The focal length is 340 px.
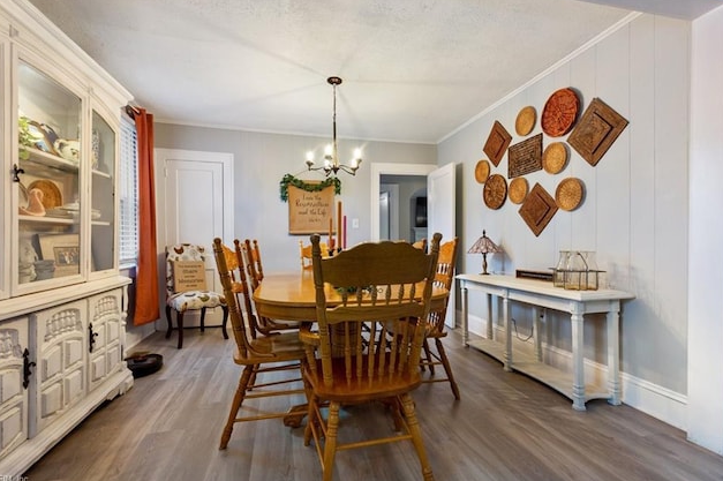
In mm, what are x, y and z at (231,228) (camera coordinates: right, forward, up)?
(-1571, 4028, 140)

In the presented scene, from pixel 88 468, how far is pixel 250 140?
347 centimetres

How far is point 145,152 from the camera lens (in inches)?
137

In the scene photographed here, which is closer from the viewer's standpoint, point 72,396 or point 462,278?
point 72,396

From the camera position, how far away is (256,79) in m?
2.80

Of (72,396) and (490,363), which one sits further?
(490,363)

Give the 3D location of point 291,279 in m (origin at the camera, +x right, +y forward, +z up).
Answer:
(-0.51, 2.43, -0.28)

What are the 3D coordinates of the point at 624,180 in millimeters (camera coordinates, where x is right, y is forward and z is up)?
(1677, 2159, 384)

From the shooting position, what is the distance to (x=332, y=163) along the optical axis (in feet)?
9.47

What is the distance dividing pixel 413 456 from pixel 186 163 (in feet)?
12.3

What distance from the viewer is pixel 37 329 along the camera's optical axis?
1525 mm

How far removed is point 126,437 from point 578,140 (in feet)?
11.1

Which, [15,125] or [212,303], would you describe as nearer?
[15,125]

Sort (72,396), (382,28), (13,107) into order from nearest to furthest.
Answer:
(13,107)
(72,396)
(382,28)

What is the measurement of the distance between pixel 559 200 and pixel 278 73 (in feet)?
8.01

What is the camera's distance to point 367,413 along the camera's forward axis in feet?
6.58

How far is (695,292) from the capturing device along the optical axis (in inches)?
67.3

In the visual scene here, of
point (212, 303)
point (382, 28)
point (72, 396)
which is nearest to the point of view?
point (72, 396)

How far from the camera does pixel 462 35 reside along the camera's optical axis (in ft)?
7.19

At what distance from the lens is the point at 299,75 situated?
2737 millimetres

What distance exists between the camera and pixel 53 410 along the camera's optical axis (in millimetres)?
1630

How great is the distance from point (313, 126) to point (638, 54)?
3.00 meters

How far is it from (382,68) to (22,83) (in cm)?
214
